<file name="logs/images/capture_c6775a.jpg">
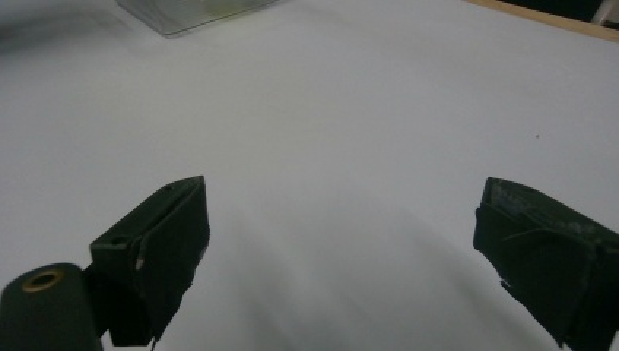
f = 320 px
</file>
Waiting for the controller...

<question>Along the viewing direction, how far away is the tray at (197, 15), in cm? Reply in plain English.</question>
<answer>I'd estimate 36.4 cm.</answer>
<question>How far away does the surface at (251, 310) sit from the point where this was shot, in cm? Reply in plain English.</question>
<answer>Maybe 13.9 cm.</answer>
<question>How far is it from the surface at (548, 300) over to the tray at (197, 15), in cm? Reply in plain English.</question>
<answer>I'd say 40.6 cm.</answer>
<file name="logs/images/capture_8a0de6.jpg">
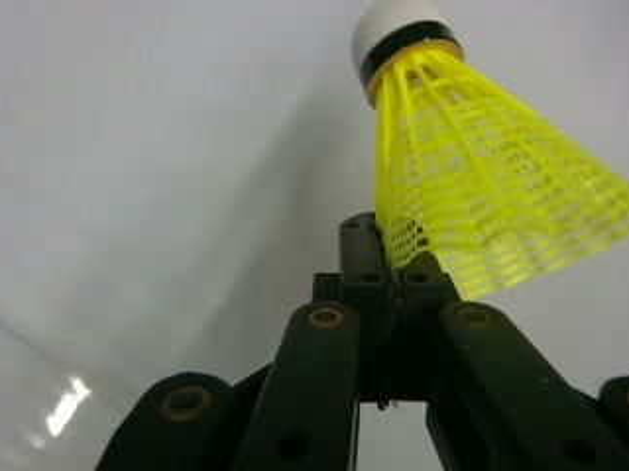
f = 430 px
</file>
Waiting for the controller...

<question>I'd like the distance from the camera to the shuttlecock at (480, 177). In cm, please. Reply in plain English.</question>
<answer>9.1 cm, roughly.</answer>
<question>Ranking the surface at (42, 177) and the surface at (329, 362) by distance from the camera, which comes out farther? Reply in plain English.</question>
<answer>The farther one is the surface at (42, 177).</answer>
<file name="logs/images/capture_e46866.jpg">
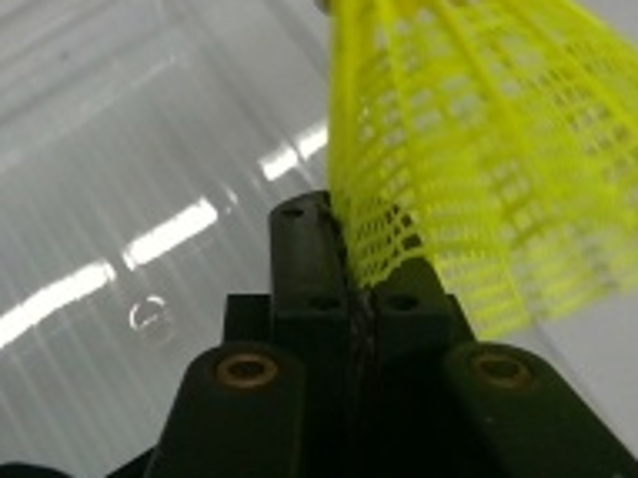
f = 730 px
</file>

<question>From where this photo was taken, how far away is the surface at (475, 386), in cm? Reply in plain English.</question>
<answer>Depth: 7.5 cm.</answer>
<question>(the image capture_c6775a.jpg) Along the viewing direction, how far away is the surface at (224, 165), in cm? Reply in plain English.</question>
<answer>Maybe 20.1 cm.</answer>
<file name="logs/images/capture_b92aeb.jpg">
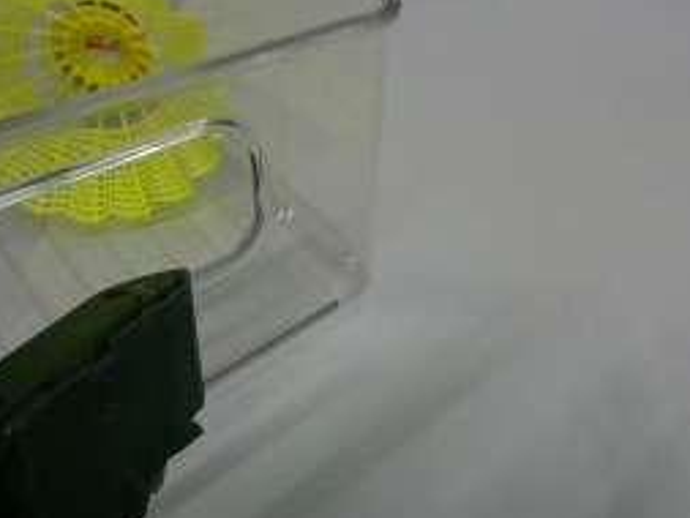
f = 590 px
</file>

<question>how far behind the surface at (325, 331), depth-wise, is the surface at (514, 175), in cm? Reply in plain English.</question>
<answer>Depth difference is 4.4 cm.</answer>
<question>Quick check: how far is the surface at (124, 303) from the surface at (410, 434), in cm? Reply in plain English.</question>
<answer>That's roughly 7.8 cm.</answer>
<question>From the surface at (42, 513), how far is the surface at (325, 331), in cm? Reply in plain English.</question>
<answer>Close to 9.7 cm.</answer>
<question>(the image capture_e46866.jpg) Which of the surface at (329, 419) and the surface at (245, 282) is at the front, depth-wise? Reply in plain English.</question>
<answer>The surface at (329, 419) is closer.</answer>
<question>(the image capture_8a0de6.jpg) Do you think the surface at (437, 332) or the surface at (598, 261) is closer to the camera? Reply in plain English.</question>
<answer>I'd say the surface at (437, 332).</answer>
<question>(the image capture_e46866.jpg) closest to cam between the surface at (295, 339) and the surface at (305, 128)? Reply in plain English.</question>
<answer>The surface at (295, 339) is nearer.</answer>
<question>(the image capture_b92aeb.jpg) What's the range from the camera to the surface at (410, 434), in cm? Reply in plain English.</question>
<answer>Close to 13.5 cm.</answer>
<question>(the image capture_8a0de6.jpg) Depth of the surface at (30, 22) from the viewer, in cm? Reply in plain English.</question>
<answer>I'd say 20.7 cm.</answer>
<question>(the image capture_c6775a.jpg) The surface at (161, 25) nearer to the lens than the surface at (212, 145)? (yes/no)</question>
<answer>No.</answer>
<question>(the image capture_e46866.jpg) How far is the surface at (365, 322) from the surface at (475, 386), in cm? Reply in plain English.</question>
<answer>Best guess: 1.7 cm.</answer>
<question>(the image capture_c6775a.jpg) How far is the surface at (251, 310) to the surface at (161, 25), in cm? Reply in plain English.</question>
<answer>~33.1 cm</answer>
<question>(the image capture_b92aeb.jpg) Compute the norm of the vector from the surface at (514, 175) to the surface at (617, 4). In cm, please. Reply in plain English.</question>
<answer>Around 16.8 cm, point to point.</answer>
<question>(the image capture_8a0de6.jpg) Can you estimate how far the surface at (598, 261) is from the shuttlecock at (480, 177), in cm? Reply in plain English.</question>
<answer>That's roughly 12.1 cm.</answer>
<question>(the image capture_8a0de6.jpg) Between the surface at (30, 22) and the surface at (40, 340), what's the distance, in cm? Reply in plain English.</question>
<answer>Straight line: 14.8 cm.</answer>
